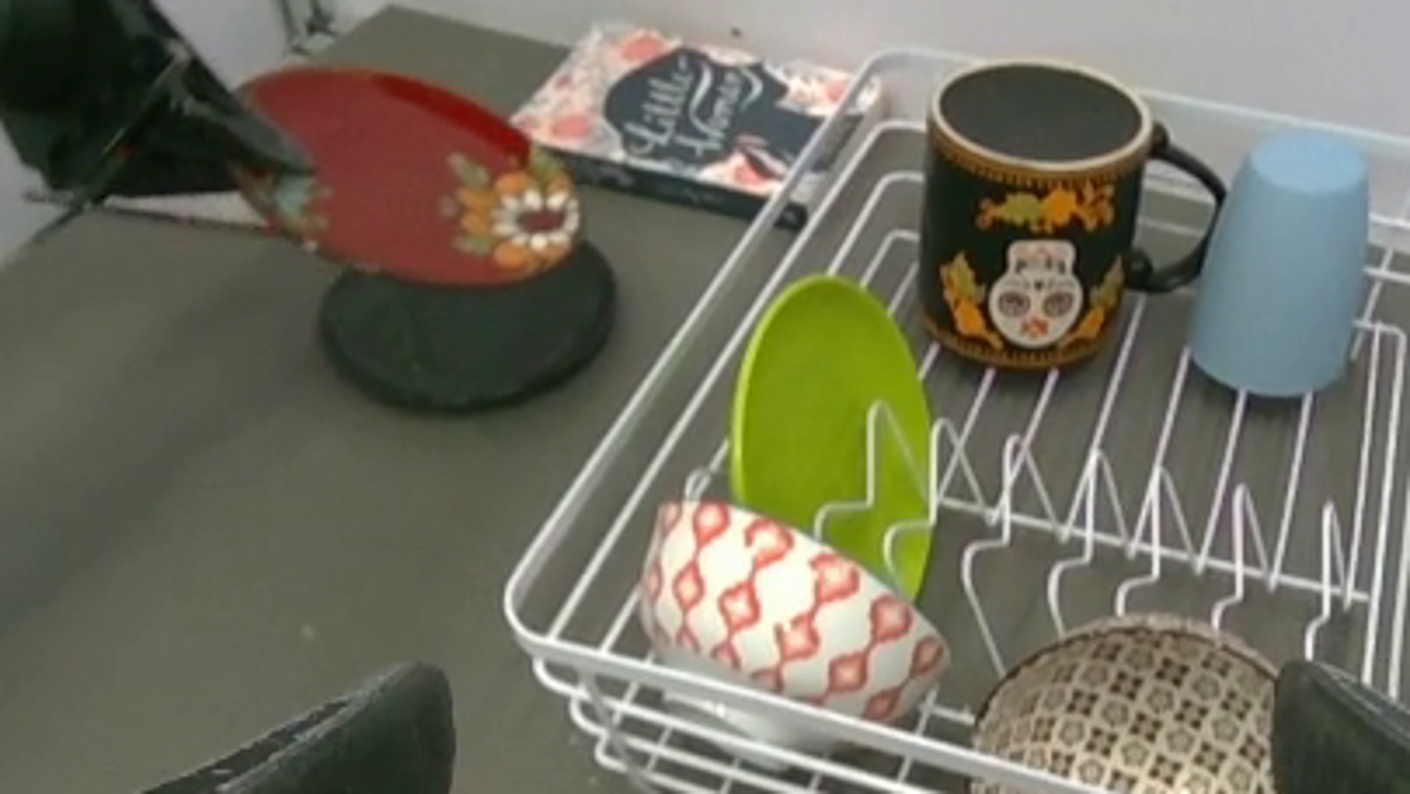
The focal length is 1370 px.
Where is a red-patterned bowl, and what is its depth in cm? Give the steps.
Location: (743, 597)
Endpoints: (645, 567), (948, 659)
Size in the image = √((948 - 645)² + (659 - 567)²) = 317 px
Actual size ≈ 10.6 cm
Distance = focal length · actual size / size in the image = 1370 · 10.6 / 317 = 45.8 cm
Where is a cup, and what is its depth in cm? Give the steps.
Location: (1039, 144)
Endpoints: (1061, 364), (1082, 69)
Size in the image = √((1082 - 1061)² + (364 - 69)²) = 296 px
Actual size ≈ 13.9 cm
Distance = focal length · actual size / size in the image = 1370 · 13.9 / 296 = 64.3 cm
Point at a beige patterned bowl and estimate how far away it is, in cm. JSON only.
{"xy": [1147, 708], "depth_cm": 43.0}
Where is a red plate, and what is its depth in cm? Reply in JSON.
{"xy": [426, 193], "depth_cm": 62.1}
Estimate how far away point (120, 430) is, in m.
0.653
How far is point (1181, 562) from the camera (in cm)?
60.5
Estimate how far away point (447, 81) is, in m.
0.887
